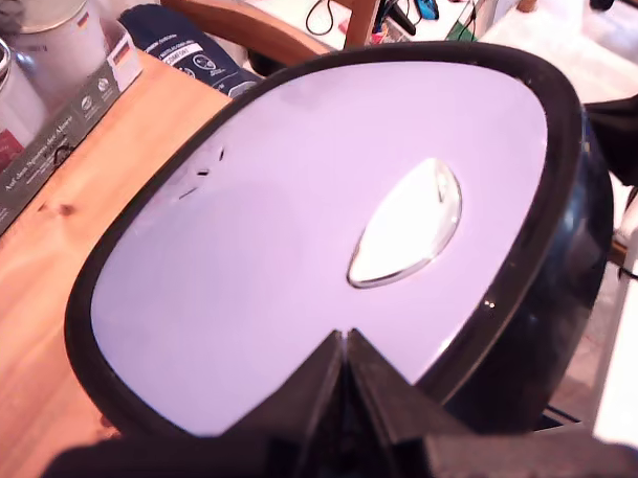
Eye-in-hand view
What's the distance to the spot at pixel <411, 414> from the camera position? 8.5 centimeters
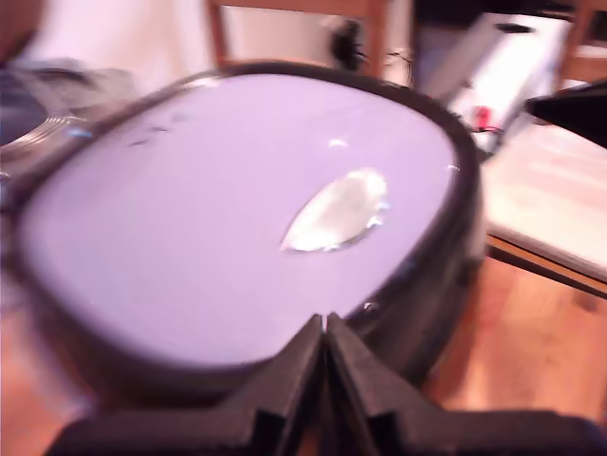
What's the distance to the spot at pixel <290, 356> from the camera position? 10.1 centimeters
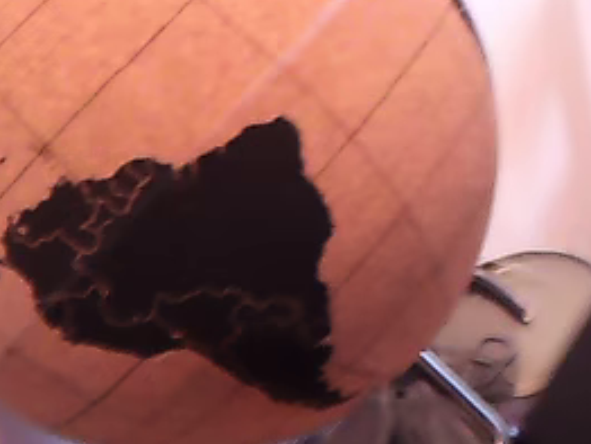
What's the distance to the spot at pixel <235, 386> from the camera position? 39.0 centimeters
